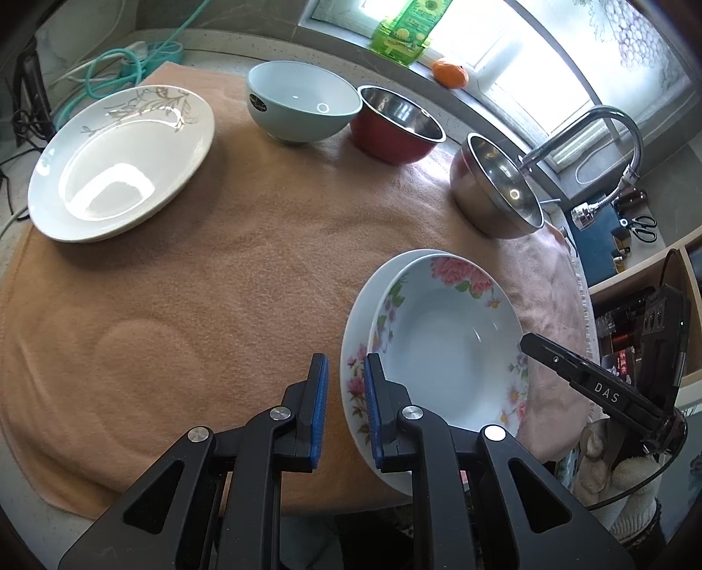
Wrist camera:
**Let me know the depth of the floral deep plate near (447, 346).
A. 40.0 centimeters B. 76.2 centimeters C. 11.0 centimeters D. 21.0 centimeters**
D

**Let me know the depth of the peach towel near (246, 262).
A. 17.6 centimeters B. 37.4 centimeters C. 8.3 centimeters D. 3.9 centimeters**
A

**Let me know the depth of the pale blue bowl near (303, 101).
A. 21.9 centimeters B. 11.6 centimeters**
A

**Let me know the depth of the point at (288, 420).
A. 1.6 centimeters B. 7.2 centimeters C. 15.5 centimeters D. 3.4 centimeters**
B

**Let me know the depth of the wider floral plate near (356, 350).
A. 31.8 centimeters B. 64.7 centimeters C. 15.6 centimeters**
C

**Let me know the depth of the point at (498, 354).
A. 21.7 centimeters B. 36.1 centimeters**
A

